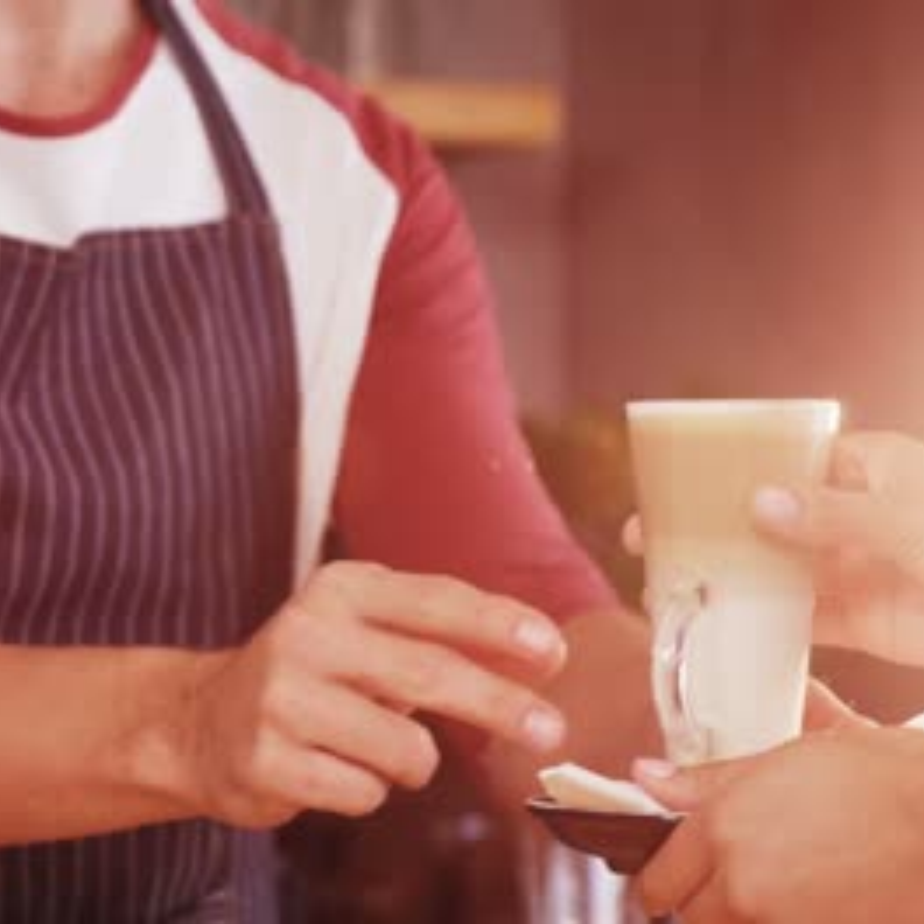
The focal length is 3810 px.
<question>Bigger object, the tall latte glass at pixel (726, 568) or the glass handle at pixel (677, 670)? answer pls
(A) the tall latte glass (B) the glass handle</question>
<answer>A</answer>
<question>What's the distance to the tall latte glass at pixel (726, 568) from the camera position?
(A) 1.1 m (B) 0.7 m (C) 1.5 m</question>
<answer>C</answer>
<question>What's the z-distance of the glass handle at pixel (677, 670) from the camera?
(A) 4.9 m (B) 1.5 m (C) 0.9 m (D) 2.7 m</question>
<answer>B</answer>
